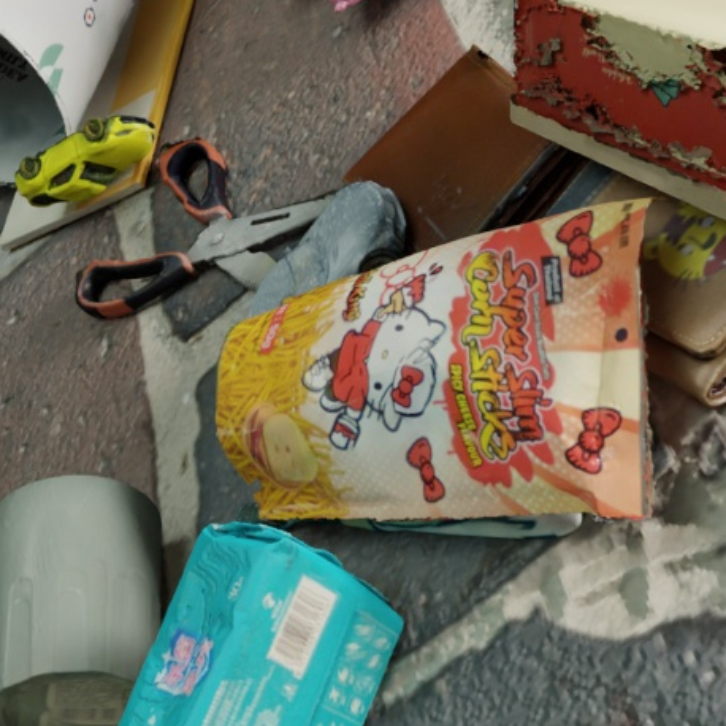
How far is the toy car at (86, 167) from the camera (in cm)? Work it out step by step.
Edge pixels: (25, 199), (153, 123)
Physical size across the view ≈ 9.5 cm
Size in pixels = √((153 − 25)² + (199 − 123)²) = 149 px
Focal length ≈ 1450 px
Depth = focal length × physical size / size in pixels = 1450 × 9.5 / 149 = 92.4 cm
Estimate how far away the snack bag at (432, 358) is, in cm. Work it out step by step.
Edge pixels: (219, 358), (645, 361)
Physical size across the view ≈ 17.5 cm
Size in pixels = √((645 − 219)² + (361 − 358)²) = 426 px
Depth = focal length × physical size / size in pixels = 1450 × 17.5 / 426 = 59.6 cm
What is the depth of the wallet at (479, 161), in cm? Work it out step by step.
Edge pixels: (346, 180), (478, 48)
Physical size across the view ≈ 9.0 cm
Size in pixels = √((478 − 346)² + (180 − 48)²) = 187 px
Depth = focal length × physical size / size in pixels = 1450 × 9.0 / 187 = 69.8 cm
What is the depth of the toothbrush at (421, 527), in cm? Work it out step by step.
Edge pixels: (238, 520), (579, 527)
Physical size across the view ≈ 14.6 cm
Size in pixels = √((579 − 238)² + (527 − 520)²) = 341 px
Depth = focal length × physical size / size in pixels = 1450 × 14.6 / 341 = 62.1 cm
